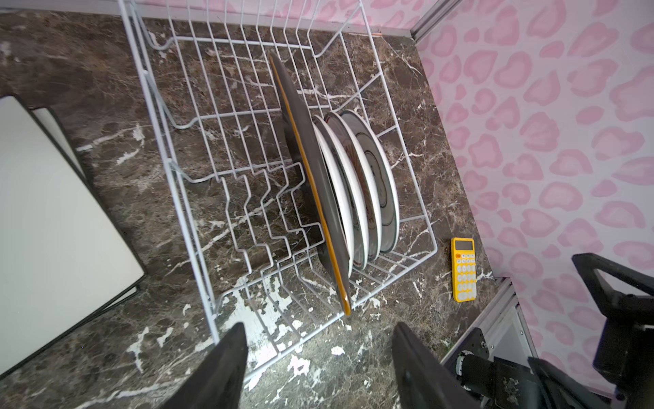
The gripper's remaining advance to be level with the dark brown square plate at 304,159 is 10.1 cm.
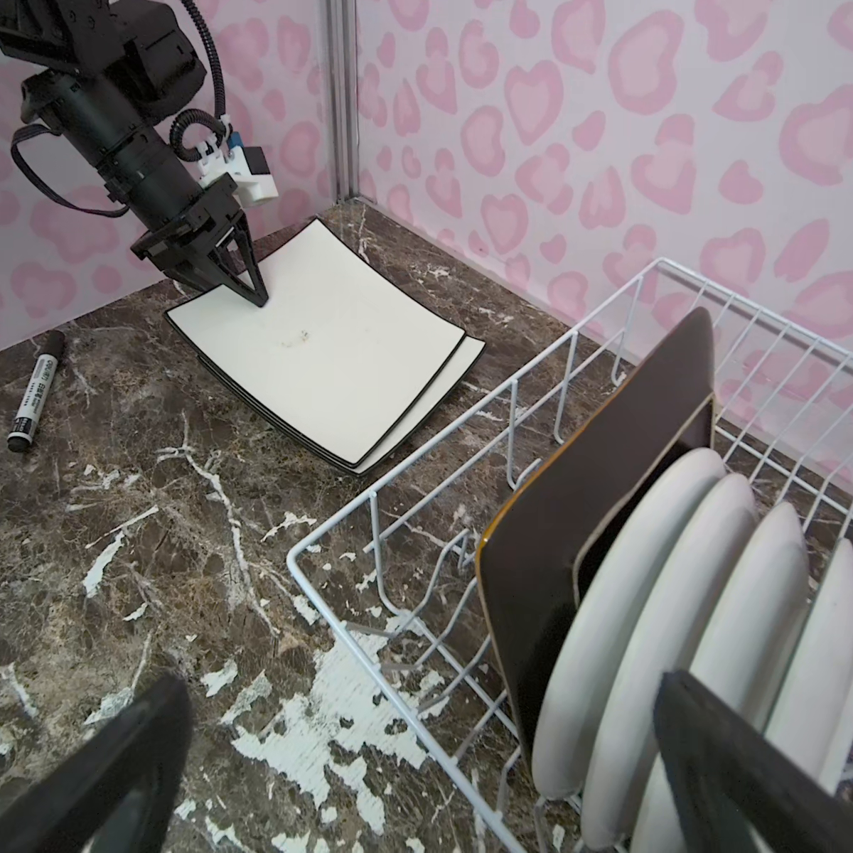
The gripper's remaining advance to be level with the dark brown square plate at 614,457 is 11.7 cm.
